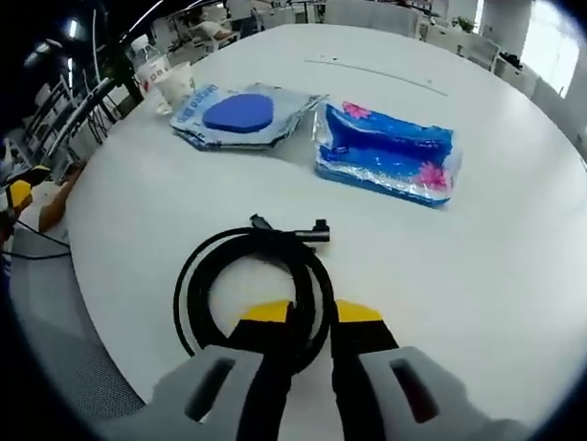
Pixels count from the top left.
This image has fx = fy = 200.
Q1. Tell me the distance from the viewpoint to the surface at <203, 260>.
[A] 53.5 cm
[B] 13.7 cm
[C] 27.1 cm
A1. [B]

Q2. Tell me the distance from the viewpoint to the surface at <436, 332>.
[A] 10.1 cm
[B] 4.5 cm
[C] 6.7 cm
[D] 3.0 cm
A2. [A]

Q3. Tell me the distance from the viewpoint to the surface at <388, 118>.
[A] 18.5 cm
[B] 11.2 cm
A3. [A]

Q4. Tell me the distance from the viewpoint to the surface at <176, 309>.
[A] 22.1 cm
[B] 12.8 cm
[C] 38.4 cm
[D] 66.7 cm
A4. [B]

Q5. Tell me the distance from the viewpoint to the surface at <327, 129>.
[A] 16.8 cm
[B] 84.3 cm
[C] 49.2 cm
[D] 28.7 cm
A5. [A]

